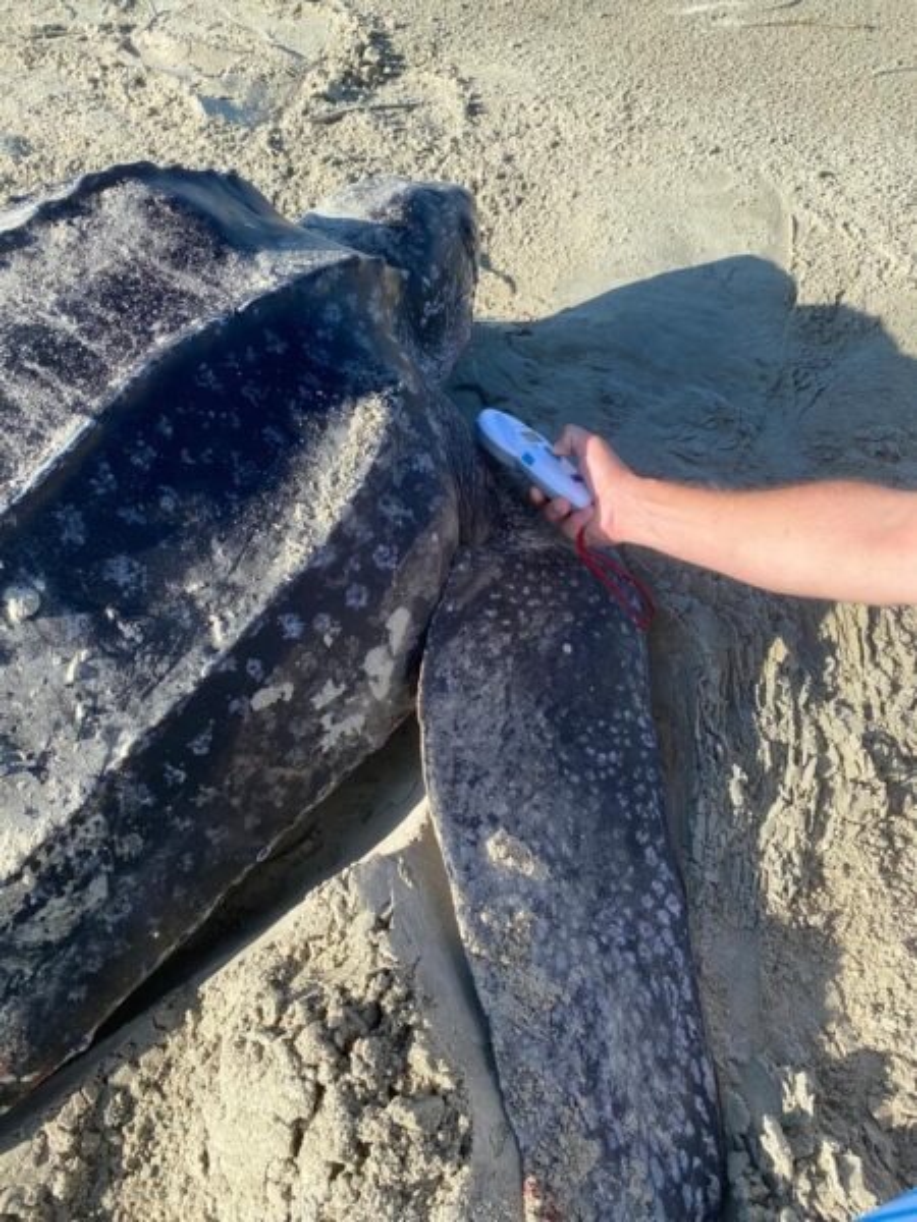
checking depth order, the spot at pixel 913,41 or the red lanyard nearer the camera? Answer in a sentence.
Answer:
That's the red lanyard.
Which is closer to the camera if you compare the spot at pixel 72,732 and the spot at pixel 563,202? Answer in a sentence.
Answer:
It's the spot at pixel 72,732.
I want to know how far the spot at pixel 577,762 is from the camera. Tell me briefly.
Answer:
Maybe 1.61 meters.
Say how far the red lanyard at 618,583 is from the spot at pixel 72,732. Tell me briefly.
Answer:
0.58 meters or so.
